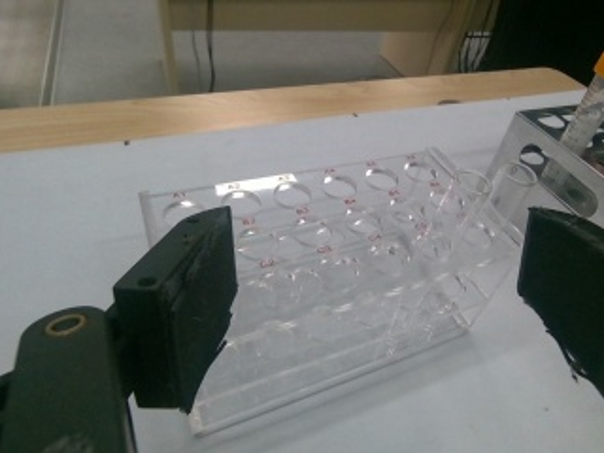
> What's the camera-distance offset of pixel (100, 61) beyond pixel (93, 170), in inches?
64.3
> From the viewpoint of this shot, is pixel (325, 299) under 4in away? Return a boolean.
False
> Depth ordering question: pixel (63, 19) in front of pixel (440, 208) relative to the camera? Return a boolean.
False
